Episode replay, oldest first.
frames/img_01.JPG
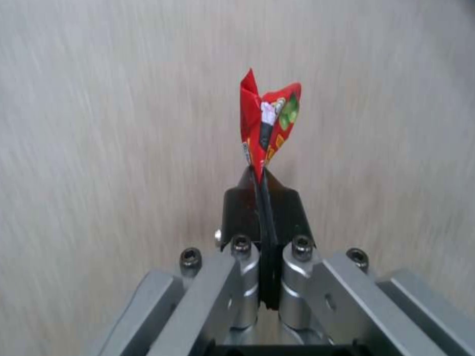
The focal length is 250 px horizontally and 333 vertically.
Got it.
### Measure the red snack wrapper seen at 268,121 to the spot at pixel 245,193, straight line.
1.3 inches

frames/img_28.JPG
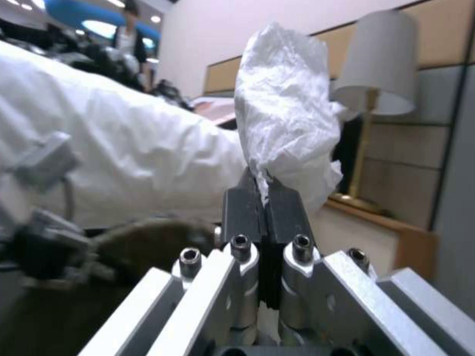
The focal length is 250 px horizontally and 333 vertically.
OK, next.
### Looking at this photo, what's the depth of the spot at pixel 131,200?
24.6 inches

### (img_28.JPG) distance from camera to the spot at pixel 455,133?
35.7 inches

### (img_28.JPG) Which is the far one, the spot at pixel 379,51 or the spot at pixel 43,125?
the spot at pixel 379,51

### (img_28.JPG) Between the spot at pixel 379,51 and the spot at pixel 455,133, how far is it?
14.0 inches

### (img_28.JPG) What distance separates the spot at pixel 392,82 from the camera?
34.8 inches

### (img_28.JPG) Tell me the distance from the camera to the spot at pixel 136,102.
24.7 inches

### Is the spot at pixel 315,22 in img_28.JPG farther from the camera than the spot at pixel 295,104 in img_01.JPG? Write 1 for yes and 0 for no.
1

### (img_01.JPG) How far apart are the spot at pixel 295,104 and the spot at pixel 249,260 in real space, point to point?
2.9 inches

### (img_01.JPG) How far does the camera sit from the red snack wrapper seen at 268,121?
5.3 inches

